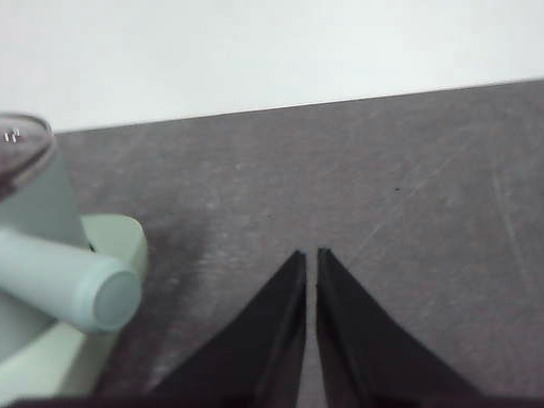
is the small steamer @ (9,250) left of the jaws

yes

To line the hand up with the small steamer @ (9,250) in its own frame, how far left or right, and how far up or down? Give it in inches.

5.5 in to the left, then 2.1 in down

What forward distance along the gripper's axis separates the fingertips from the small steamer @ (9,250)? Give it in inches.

about 3.5 in

